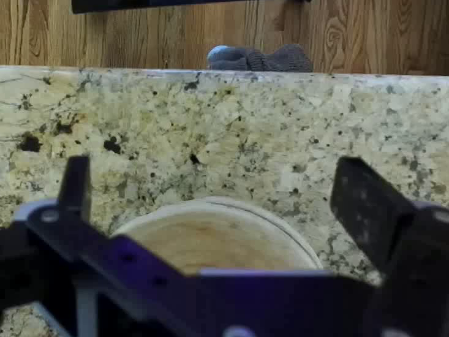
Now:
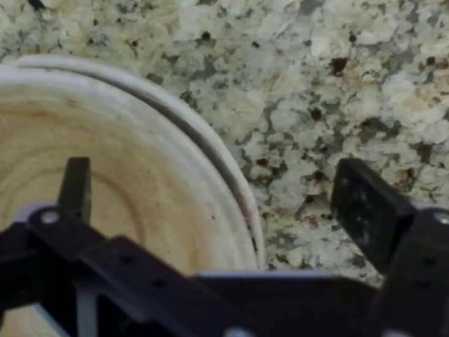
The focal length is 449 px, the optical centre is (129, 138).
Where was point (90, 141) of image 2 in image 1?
[222, 249]
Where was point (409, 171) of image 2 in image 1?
hidden
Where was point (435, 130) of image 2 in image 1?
hidden
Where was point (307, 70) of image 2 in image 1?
hidden
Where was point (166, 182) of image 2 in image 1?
hidden
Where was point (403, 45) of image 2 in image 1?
hidden
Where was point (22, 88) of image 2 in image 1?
[210, 214]
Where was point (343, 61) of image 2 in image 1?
hidden
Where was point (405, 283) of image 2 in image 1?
on the gripper
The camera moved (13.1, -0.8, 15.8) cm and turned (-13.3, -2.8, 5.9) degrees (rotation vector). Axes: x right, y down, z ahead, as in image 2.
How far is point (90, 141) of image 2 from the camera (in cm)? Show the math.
Match in image 1: (222, 249)
Lens distortion: small
With the camera's turn undone = (222, 249) rotated by (13.3, 2.8, -5.9) degrees = (248, 132)
Shift in x = 248 - 90 = 158 px
Pixels from centre = 248 - 129 = 119 px
Depth = (focal length * move right - pixels from centre * move ahead) / shift = (449 * 13.1 - 119 * 15.8) / 158 = (5881.9 - 1880.2) / 158 = 4001.7 / 158 = 25.3 cm
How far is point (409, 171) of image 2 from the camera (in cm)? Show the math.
Match in image 1: hidden, so can't triangulate
Estimated depth: about 25.8 cm
